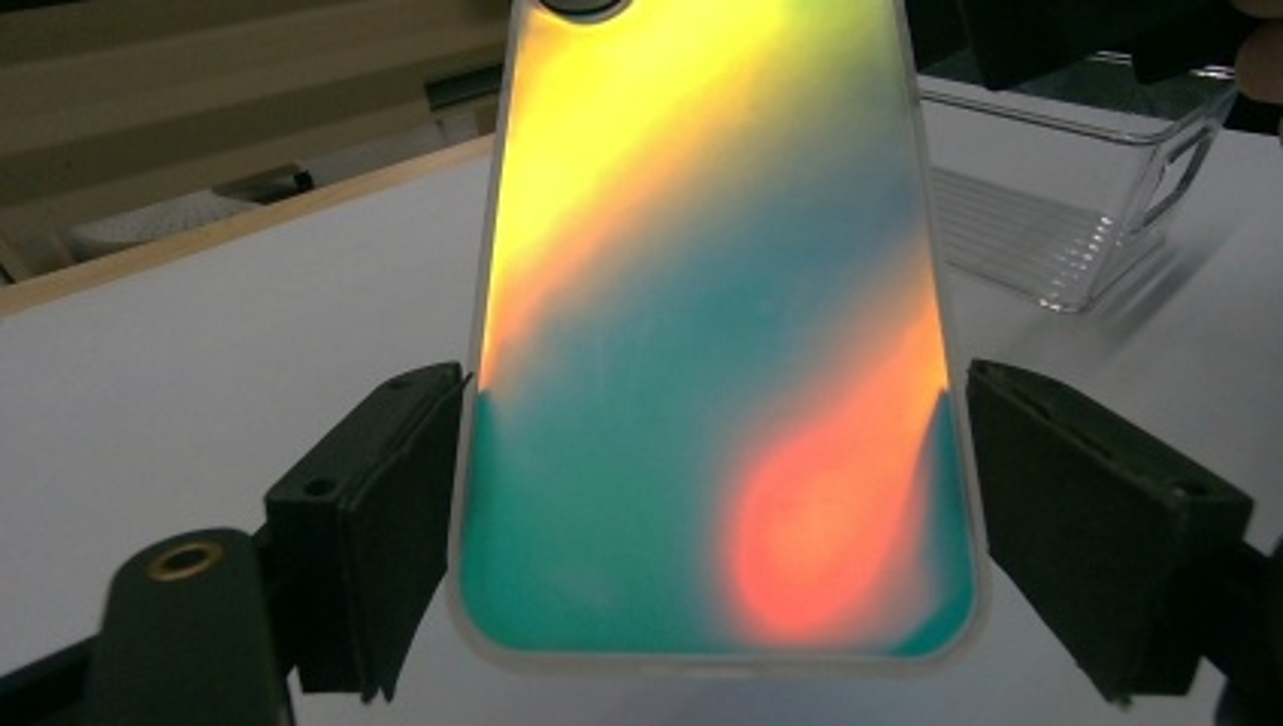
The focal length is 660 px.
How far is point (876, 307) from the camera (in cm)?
9.0
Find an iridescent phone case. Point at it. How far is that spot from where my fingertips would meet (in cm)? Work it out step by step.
Where the fingertips would meet: pixel (698, 406), depth ≈ 11.4 cm
Iridescent phone case: pixel (715, 500), depth ≈ 8.4 cm
Ahead = object depth − fingertip depth = 8.4 − 11.4 = -3.0 cm
Right of the fingertips ≈ 0.0 cm
Down from the fingertips ≈ 1.0 cm
Distance = √(ahead² + right² + down²) = √((-3.0)² + 0.0² + 1.0²) = 3.2 cm
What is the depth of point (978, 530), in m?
0.082
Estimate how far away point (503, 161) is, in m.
0.099
